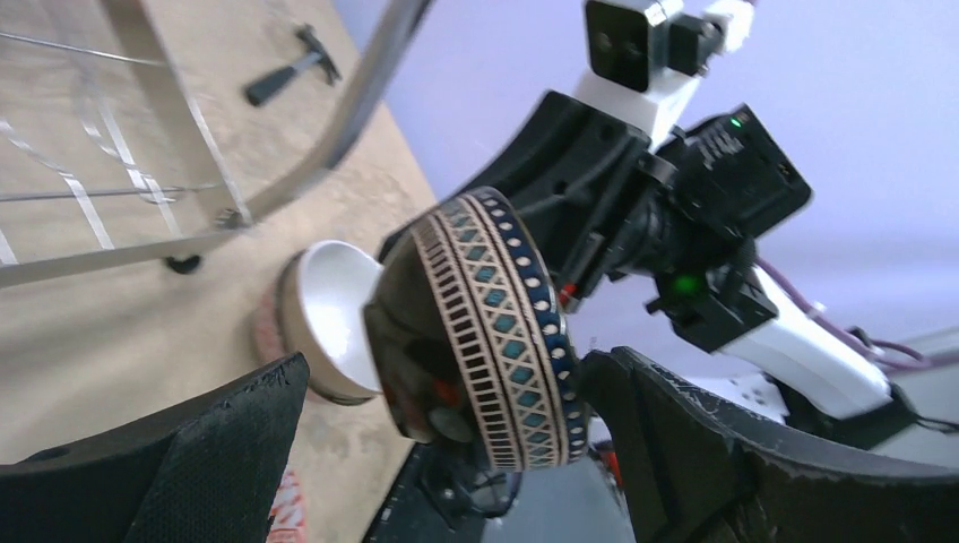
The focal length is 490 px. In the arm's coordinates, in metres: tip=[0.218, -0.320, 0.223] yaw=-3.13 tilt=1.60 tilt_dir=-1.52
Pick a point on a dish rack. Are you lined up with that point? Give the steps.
Dish rack: at (121, 197)
Where the gripper would land if it went straight down: (459, 359)
Gap right in the picture ≈ -0.071 m
Gap up in the picture ≈ 0.159 m
Picture right, in the arm's axes = (cos(yaw), sin(yaw)) = (cos(-3.13), sin(-3.13)) = (-1.000, -0.012)
Picture up, in the arm's axes = (-sin(yaw), cos(yaw)) = (0.012, -1.000)
Move = gap right × picture right + gap up × picture up = -0.071 × (-1.000, -0.012) + 0.159 × (0.012, -1.000) = (0.073, -0.158) m
Target = tip + move = (0.218, -0.320) + (0.073, -0.158) = (0.291, -0.478) m
Distance to move = √(0.073² + (-0.158)²) = 0.174 m
Lined up (within 0.02 m)? 0.174 ≥ 0.02, so no
